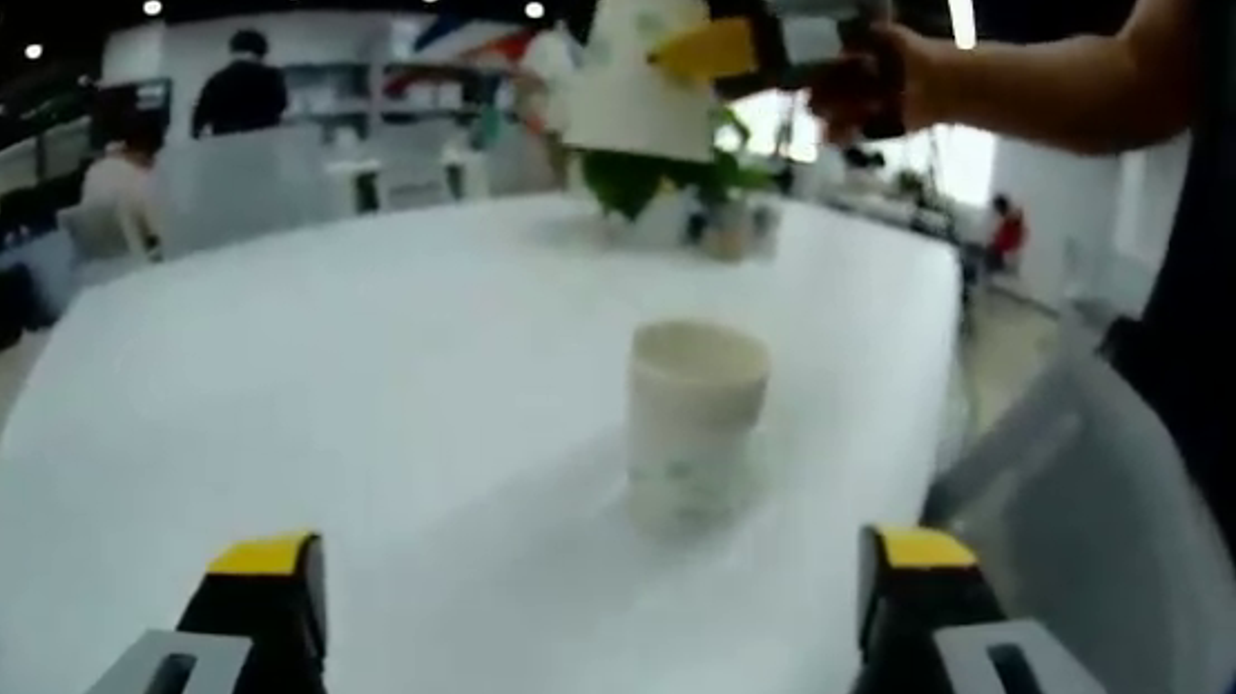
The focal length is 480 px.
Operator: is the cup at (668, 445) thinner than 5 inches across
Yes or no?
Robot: Yes.
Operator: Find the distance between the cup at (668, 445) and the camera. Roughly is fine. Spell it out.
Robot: Nine inches.
